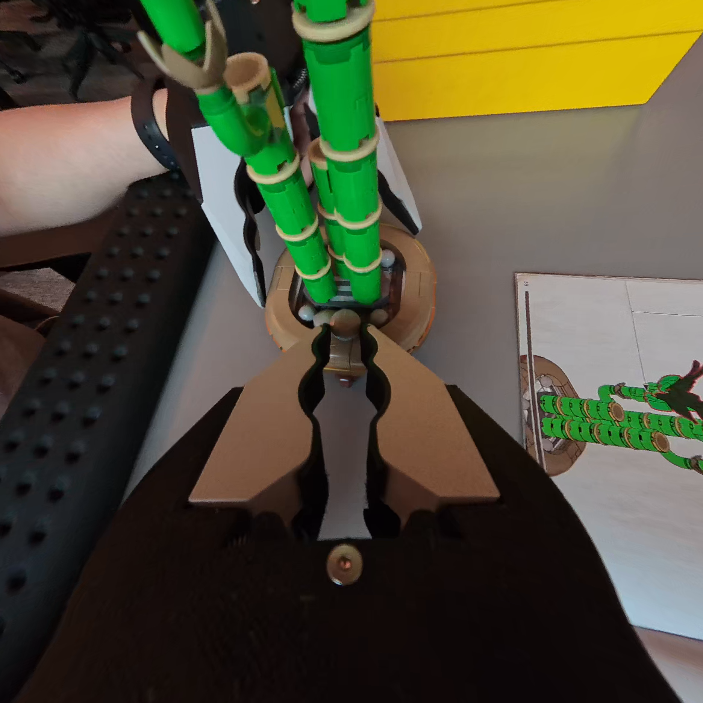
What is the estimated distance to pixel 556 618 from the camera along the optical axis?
0.044m

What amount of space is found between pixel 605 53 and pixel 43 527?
499mm

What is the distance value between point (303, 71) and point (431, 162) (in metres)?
0.142

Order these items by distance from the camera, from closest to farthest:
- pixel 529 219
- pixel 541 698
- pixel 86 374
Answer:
pixel 541 698, pixel 86 374, pixel 529 219

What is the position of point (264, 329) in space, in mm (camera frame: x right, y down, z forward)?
(-66, -16, 228)

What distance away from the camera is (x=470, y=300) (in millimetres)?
217

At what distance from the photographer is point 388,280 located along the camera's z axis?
0.564 feet

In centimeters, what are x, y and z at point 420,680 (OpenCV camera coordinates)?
(0.9, 4.2, 3.9)

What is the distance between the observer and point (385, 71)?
0.259 m

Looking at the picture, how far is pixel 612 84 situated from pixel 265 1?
281 millimetres

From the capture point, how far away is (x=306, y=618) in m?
0.044

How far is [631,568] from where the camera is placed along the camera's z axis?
0.147 meters

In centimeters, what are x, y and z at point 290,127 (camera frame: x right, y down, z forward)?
(-4.1, -14.8, 20.1)

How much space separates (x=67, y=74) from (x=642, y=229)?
2983 millimetres

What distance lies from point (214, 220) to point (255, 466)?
0.495 feet

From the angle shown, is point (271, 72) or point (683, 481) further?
point (683, 481)

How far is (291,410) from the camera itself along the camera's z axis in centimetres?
8.6

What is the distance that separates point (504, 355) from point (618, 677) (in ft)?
0.578

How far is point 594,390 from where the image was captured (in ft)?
0.600

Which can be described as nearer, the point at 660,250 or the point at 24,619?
the point at 24,619

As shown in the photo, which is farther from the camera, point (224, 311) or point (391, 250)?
point (224, 311)

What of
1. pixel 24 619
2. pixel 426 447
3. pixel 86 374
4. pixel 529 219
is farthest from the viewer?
pixel 529 219

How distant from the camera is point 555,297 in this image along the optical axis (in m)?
0.209
